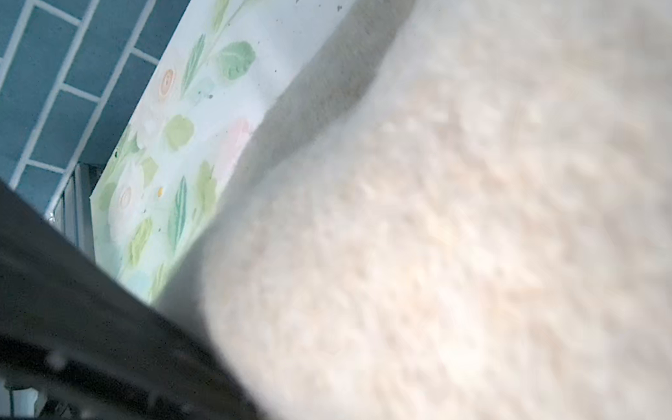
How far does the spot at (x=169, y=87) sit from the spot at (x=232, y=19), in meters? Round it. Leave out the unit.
0.09
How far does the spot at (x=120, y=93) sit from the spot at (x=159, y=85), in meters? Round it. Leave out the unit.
0.13
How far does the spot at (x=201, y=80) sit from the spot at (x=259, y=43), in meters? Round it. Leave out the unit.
0.07
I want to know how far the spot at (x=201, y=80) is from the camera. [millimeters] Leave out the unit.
319
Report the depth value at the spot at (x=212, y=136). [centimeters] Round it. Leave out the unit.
29
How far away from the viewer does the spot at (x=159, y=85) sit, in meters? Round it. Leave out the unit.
0.37
